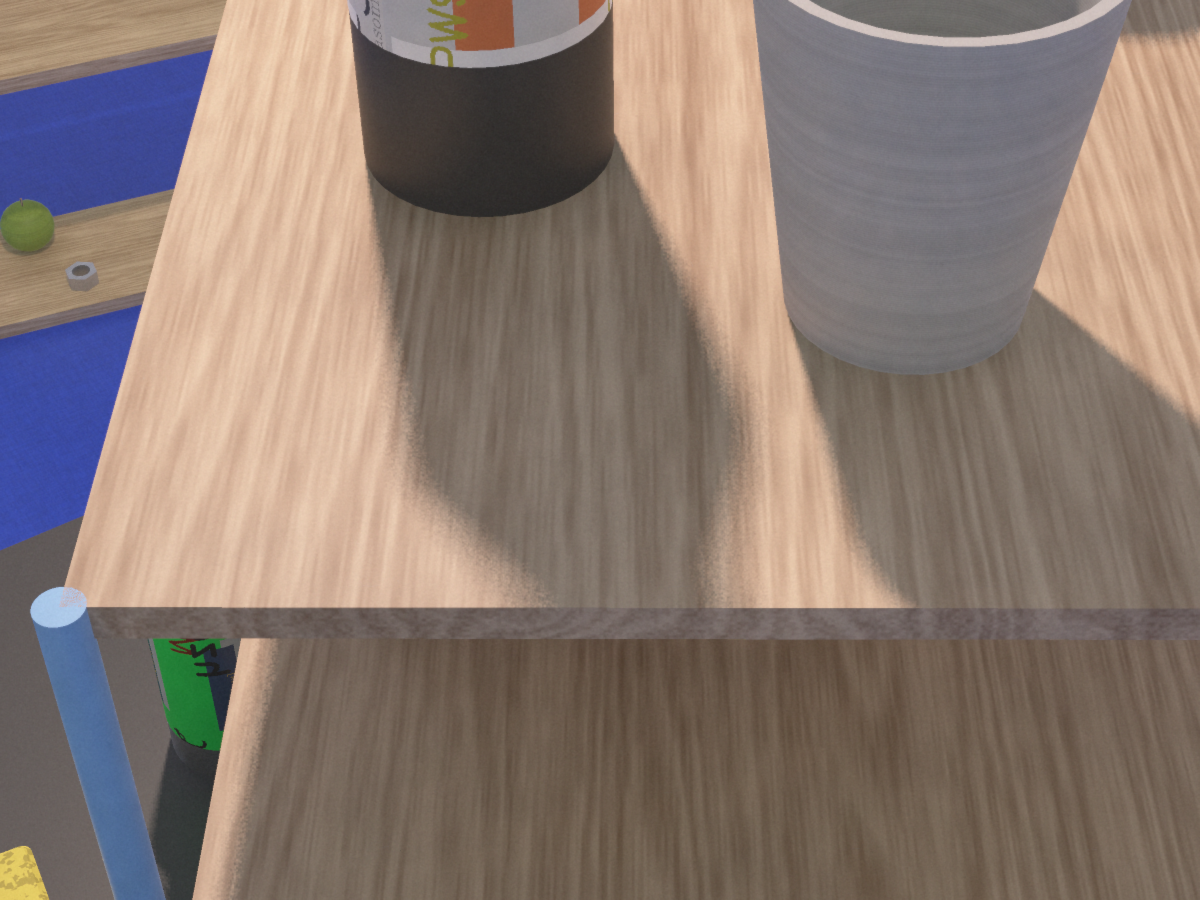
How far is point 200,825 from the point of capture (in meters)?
0.70

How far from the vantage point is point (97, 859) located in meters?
0.69

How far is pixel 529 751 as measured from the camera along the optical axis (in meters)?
0.54

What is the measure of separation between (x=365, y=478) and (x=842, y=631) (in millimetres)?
99

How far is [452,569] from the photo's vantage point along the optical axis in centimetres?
39.3

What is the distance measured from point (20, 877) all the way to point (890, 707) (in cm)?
28.3

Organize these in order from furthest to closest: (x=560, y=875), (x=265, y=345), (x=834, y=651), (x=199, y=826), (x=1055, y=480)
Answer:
(x=199, y=826), (x=834, y=651), (x=560, y=875), (x=265, y=345), (x=1055, y=480)

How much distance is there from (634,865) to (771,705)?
2.47 inches

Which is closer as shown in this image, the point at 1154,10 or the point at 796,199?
the point at 796,199

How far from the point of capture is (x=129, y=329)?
7.634ft

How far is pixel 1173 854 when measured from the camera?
510mm

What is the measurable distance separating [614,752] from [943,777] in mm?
84

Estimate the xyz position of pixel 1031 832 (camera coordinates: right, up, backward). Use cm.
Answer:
(10.7, -9.5, -51.5)

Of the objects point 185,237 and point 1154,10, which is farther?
point 1154,10

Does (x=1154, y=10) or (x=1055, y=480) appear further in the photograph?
(x=1154, y=10)

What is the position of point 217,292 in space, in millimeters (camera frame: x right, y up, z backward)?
(-84, 35, -455)

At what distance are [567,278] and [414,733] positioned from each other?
14.5 centimetres

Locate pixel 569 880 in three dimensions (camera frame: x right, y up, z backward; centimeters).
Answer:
(-0.7, -10.5, -50.6)

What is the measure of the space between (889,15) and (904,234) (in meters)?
0.06

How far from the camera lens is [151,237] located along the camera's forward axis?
2.42 meters

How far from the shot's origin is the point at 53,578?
0.79m

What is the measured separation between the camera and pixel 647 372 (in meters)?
0.43

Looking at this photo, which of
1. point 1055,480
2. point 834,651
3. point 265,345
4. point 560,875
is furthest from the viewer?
point 834,651
